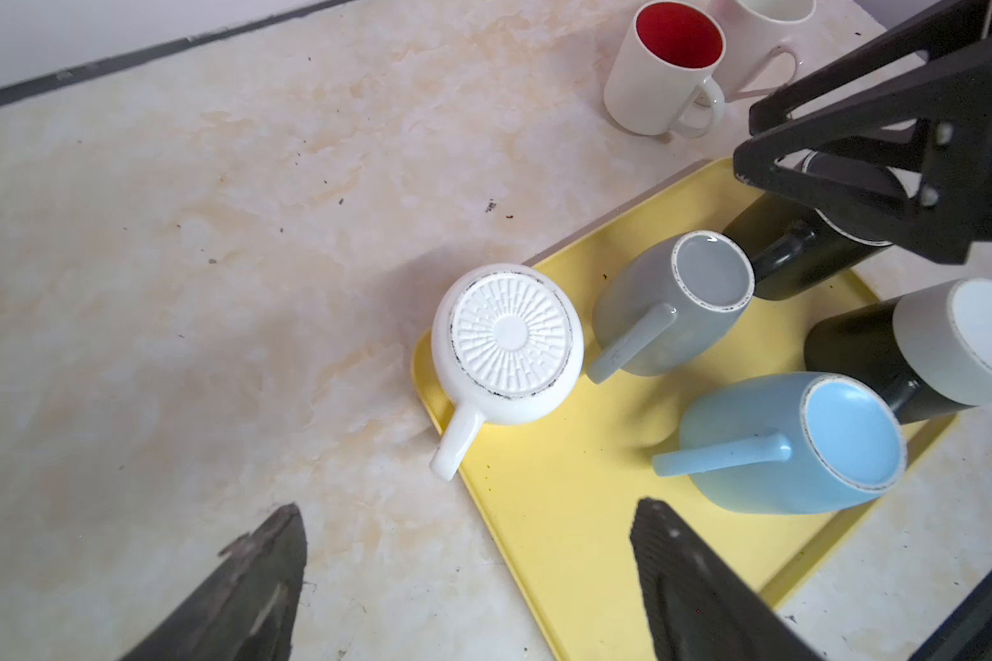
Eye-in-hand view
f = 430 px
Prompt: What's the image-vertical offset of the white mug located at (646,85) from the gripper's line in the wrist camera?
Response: 2.6 in up.

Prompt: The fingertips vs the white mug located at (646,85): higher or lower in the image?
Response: Lower.

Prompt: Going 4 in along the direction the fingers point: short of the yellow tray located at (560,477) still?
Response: Yes.

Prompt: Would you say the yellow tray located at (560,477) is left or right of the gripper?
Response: Right.

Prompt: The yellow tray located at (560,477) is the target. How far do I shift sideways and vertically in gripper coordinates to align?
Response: 2.7 in right, then 6.5 in down.

